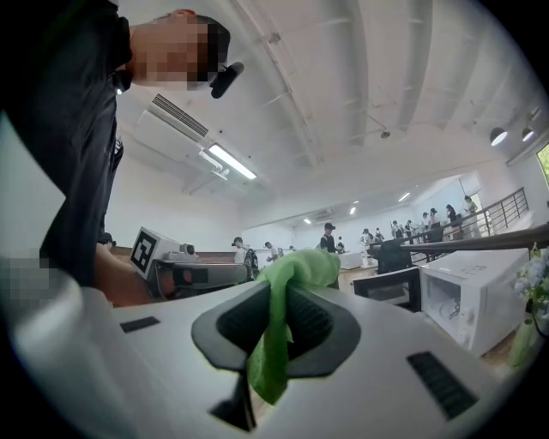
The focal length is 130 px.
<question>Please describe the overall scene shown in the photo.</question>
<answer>The photo is a wide-angle view of a bright room with white walls and a white ceiling, with a gripper holding a piece of fabric in the foreground. A person in dark clothing stands close by on the left, and a white appliance stands on the right. Several other people are visible in the background, some of them near a railing.</answer>
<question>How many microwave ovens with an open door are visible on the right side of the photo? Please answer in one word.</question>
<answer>One</answer>
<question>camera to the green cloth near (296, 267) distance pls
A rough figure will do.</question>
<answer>0.1 m</answer>
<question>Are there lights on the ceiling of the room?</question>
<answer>Yes, there are.</answer>
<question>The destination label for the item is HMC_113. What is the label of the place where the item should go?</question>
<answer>HMC_113</answer>
